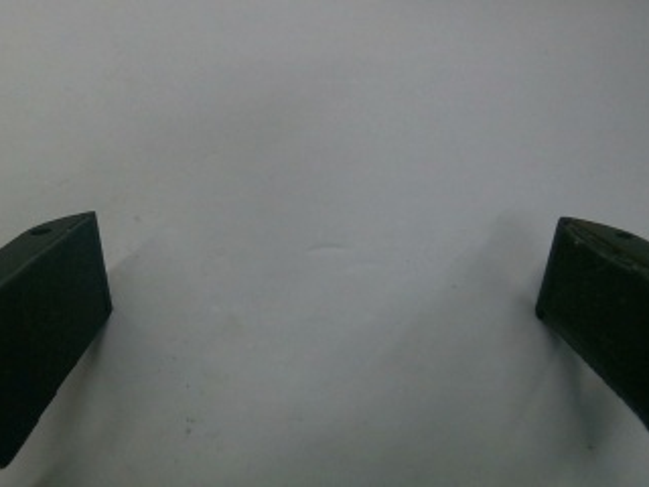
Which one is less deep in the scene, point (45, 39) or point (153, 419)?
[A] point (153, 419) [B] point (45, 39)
[A]
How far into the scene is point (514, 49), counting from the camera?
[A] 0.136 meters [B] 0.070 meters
[A]
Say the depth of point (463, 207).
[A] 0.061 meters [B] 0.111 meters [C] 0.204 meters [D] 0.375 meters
[B]
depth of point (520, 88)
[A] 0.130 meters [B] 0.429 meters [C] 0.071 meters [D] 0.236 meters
[A]
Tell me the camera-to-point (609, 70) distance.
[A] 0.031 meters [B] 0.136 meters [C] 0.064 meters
[B]
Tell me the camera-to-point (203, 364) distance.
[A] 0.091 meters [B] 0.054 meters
[A]
